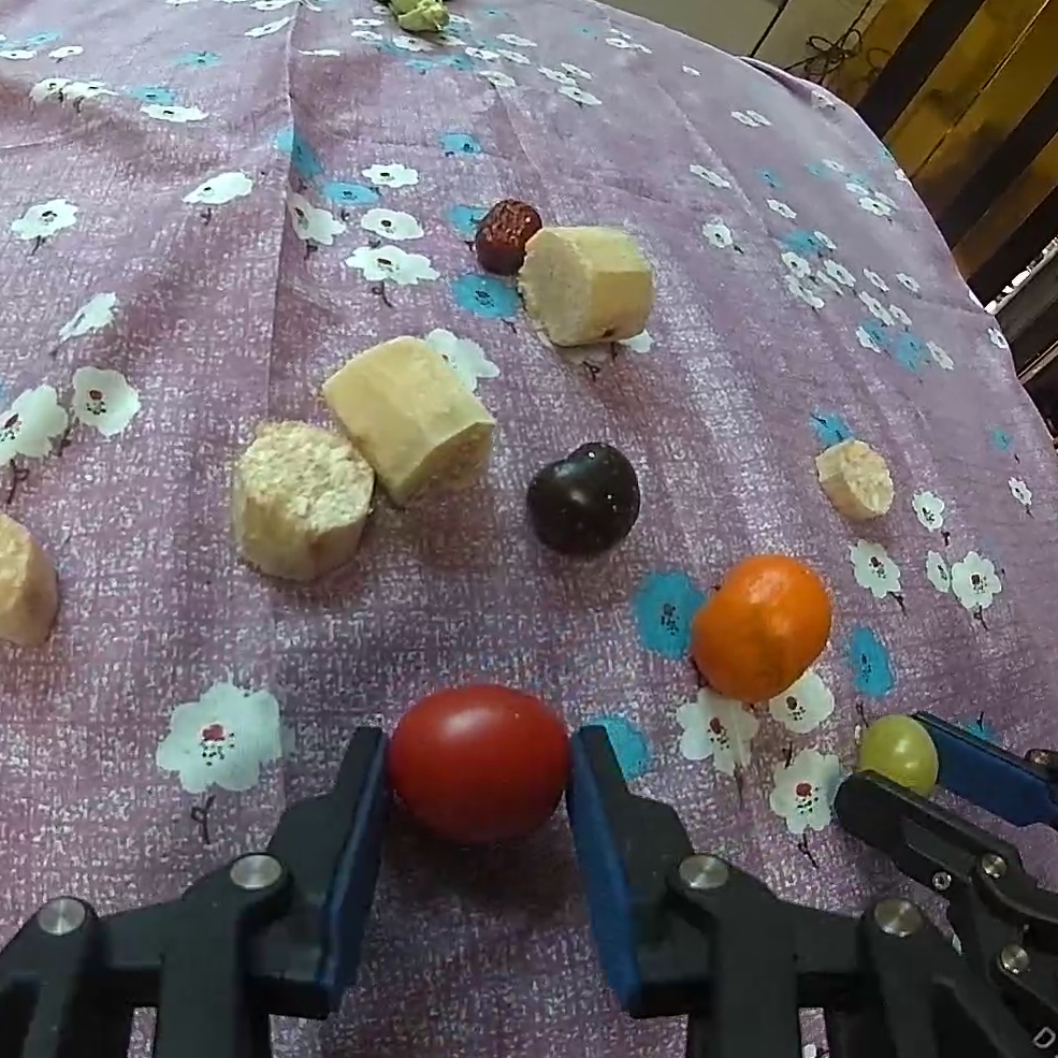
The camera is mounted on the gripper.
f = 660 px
Determine the physical width of the dark cherry at column 583, row 498.
Around 2.8 cm across.
Determine the physical width of the red tomato at column 476, row 765.
Around 3.1 cm across.
closer to camera: the red tomato at column 476, row 765 or the pale cut chunk at column 399, row 396?
The red tomato is nearer the lens.
Which is nearer in depth, the dark cherry at column 583, row 498 or the dark red round fruit at column 512, row 221?
The dark cherry is closest.
